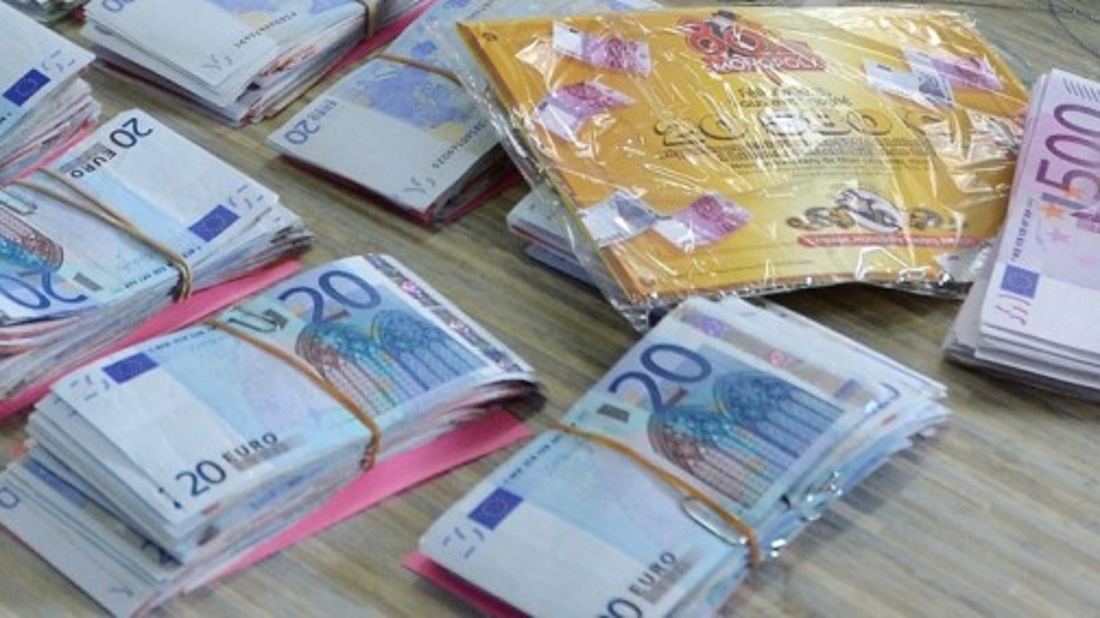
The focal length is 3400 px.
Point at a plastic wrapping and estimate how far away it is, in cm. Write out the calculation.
Pixel: (756, 145)
Edges: (496, 127), (1011, 162)
Size in pixels = √((1011 - 496)² + (162 - 127)²) = 516 px
True size ≈ 17.3 cm
Depth = focal length × true size / size in pixels = 3400 × 17.3 / 516 = 114.0 cm
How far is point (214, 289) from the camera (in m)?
1.100
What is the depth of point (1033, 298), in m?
1.083
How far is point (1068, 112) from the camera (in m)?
1.153
